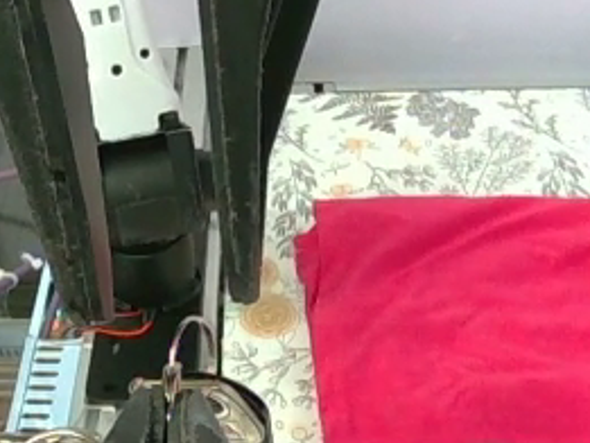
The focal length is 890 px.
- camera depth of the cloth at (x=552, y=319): 587 millimeters
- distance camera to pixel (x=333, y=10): 815 millimeters
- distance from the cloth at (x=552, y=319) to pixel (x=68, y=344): 316 millimeters
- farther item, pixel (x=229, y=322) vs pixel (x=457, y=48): pixel (x=457, y=48)
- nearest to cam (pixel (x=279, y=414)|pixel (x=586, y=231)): pixel (x=279, y=414)
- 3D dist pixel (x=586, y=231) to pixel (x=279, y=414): 260 millimeters
